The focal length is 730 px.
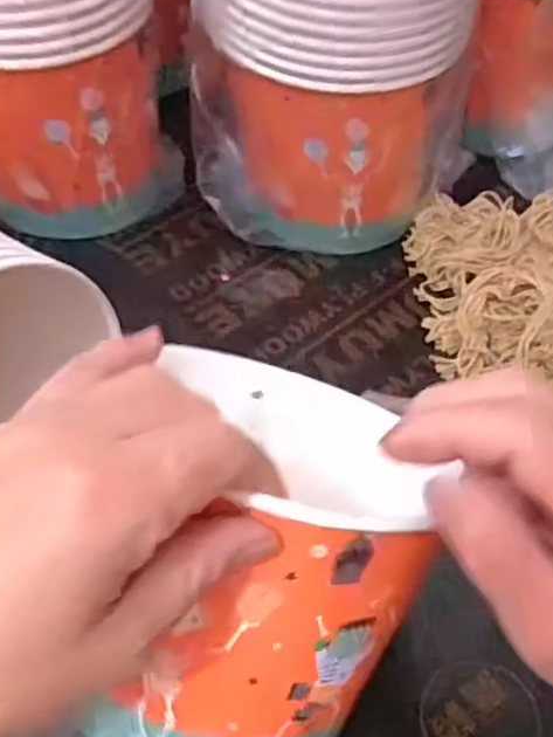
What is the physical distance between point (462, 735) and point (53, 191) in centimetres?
44.8

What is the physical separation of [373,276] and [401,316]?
4.1cm

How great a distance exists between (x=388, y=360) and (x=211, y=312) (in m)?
0.131

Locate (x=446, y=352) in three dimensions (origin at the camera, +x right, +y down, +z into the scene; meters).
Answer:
(0.119, -0.009, 0.514)

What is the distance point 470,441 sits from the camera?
20.8 cm

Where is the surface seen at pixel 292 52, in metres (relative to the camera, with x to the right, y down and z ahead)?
(0.014, -0.176, 0.475)

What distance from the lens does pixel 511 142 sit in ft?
2.077

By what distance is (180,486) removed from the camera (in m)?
0.184

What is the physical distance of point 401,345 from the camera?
520 millimetres

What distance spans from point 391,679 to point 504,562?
0.199 metres

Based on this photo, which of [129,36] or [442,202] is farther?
[442,202]

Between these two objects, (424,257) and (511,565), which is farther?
(424,257)

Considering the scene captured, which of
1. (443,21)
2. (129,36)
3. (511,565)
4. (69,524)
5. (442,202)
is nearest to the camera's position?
(69,524)

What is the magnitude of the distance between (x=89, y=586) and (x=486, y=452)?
0.113 metres

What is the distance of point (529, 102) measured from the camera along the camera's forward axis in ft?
2.014

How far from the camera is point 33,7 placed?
1.605 feet

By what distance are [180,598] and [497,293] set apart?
377 mm

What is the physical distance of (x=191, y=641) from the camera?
245 mm

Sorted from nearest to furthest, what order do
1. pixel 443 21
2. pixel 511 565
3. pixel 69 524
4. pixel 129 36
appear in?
pixel 69 524 → pixel 511 565 → pixel 443 21 → pixel 129 36

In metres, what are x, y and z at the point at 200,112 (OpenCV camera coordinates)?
(-0.046, -0.163, 0.548)

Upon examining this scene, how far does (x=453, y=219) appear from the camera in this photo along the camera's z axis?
58.4cm

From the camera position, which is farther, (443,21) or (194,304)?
(194,304)

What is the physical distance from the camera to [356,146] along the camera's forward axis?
52.3cm
